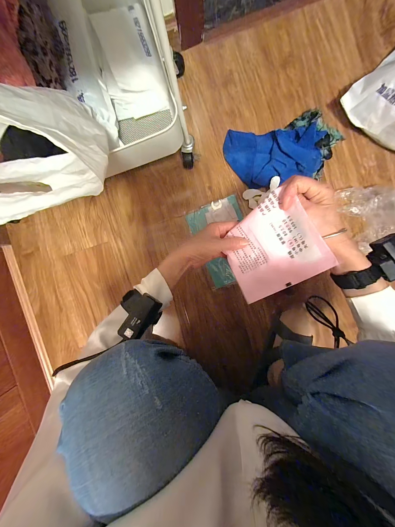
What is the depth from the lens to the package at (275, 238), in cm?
31.3
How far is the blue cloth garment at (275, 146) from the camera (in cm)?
46.1
